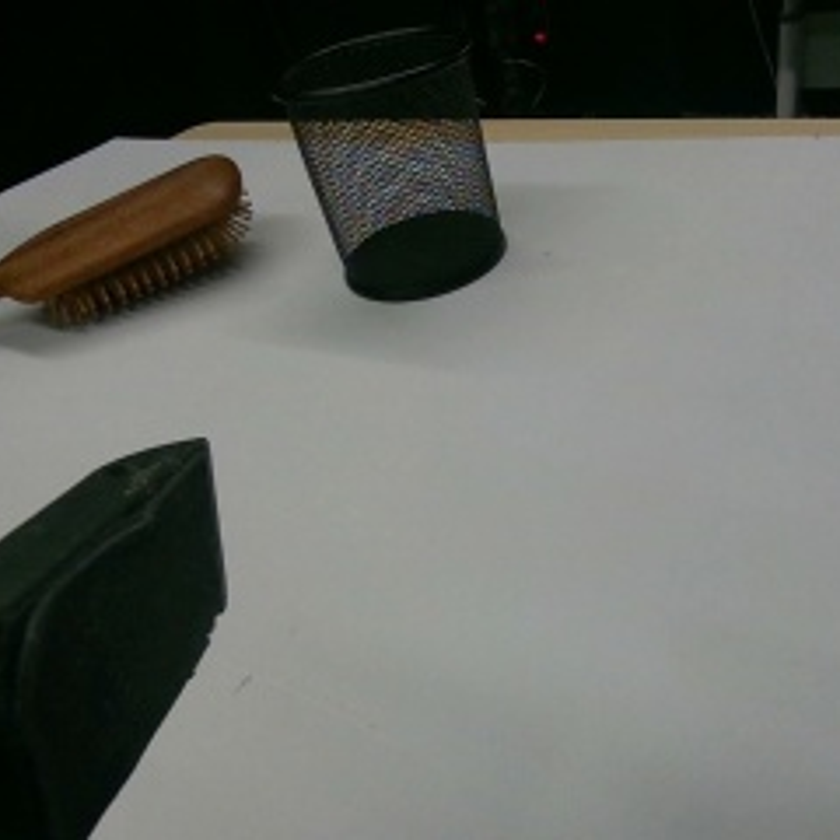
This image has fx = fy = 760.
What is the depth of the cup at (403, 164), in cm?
33.4
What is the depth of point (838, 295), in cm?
29.9
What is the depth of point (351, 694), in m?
0.198
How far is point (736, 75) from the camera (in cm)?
190.4
